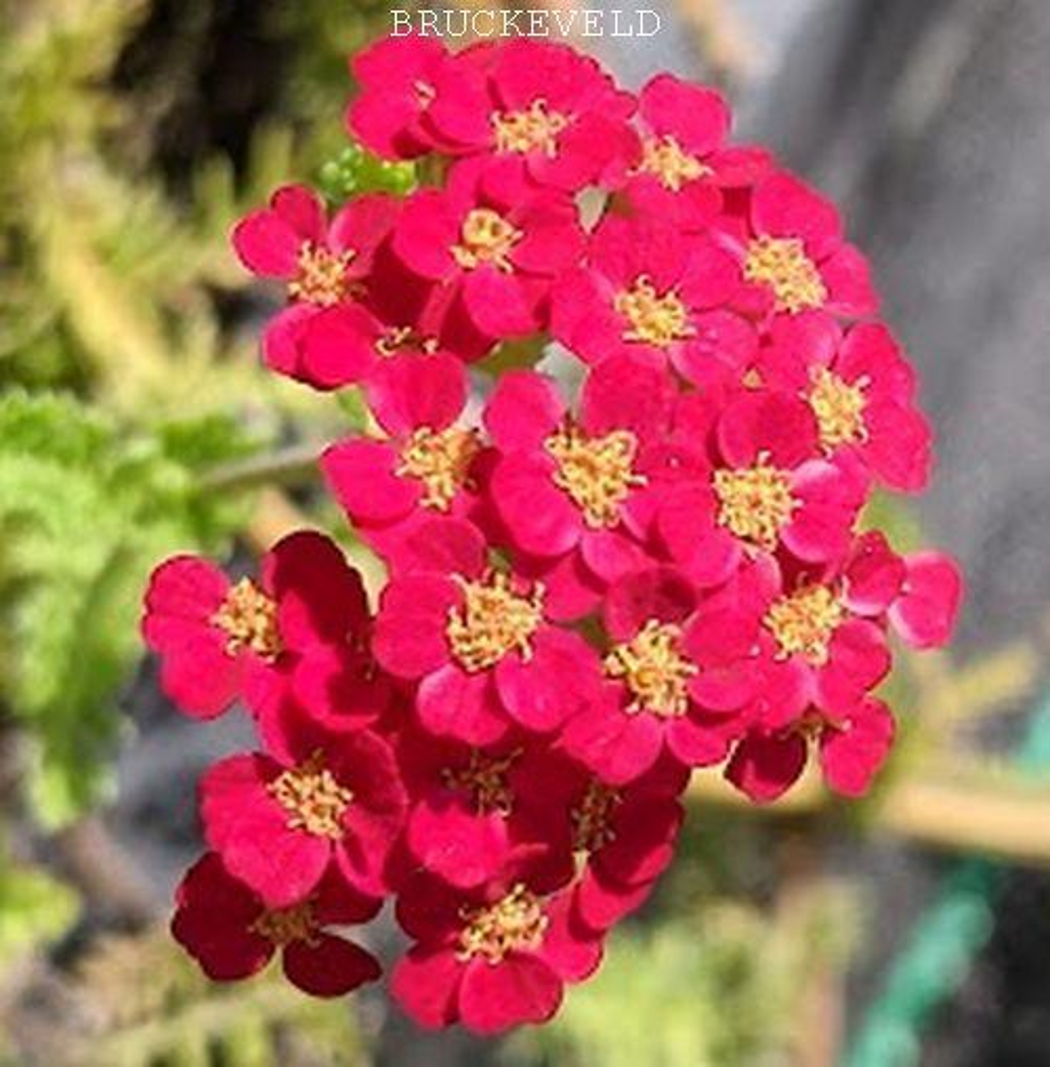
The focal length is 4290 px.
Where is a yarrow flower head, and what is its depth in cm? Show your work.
Location: (547, 530)
Opposite edges: (404, 1009), (689, 85)
Apparent span = sqrt((689 - 404)^2 + (1009 - 85)^2) = 967 px
Actual span ≈ 5.2 cm
Distance = focal length * actual span / apparent span = 4290 * 5.2 / 967 = 23.1 cm
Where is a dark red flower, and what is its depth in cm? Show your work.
Location: (267, 635)
Opposite edges: (143, 616), (368, 652)
Apparent span = sqrt((368 - 143)^2 + (652 - 616)^2) = 228 px
Actual span ≈ 1.2 cm
Distance = focal length * actual span / apparent span = 4290 * 1.2 / 228 = 22.6 cm
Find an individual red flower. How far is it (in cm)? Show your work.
Location: (584, 471)
Opposite edges: (553, 608), (616, 358)
Apparent span = sqrt((616 - 553)^2 + (608 - 358)^2) = 258 px
Actual span ≈ 1.4 cm
Distance = focal length * actual span / apparent span = 4290 * 1.4 / 258 = 23.3 cm
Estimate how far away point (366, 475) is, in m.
0.229
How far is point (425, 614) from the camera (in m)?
0.224
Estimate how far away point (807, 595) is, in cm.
23.1
